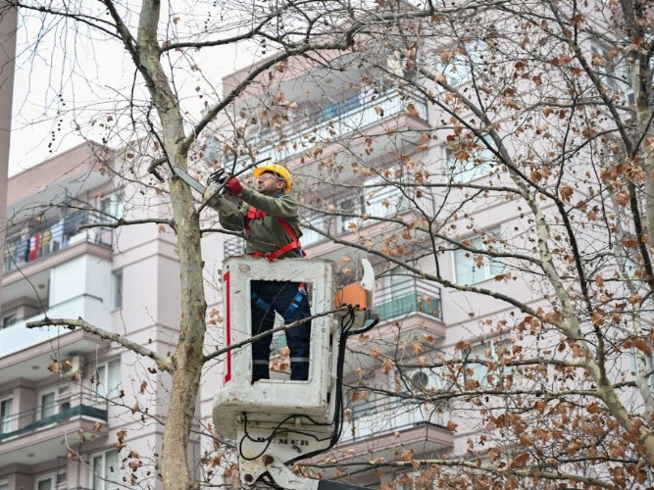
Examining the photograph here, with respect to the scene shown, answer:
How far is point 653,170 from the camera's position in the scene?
530 inches

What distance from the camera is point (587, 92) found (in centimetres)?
1671

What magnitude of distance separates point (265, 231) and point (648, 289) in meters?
8.91

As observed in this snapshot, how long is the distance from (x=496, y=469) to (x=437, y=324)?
12696mm

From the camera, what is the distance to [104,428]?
3006 cm

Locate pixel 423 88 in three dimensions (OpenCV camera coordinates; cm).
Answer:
(114, -185, 1385)

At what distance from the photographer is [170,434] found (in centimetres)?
786

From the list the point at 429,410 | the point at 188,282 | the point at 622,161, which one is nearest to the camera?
the point at 188,282

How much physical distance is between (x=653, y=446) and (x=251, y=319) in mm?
6021

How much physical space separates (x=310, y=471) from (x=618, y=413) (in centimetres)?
436

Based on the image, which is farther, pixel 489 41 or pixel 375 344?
pixel 375 344

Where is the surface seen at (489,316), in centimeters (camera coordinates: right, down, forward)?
(342, 149, 2460)

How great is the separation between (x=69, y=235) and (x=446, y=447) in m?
14.3

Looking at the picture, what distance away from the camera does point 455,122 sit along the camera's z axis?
47.2ft

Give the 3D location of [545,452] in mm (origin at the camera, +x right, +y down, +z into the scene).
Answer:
(3227, 3061, 17296)

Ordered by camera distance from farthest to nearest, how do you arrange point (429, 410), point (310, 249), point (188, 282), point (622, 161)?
1. point (310, 249)
2. point (429, 410)
3. point (622, 161)
4. point (188, 282)

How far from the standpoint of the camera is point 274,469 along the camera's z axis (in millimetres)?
8752

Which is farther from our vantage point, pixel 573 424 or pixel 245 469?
pixel 573 424

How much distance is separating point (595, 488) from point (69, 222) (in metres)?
21.7

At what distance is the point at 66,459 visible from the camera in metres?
30.8

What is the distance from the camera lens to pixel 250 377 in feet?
28.0

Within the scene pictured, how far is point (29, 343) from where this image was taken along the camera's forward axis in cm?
3139
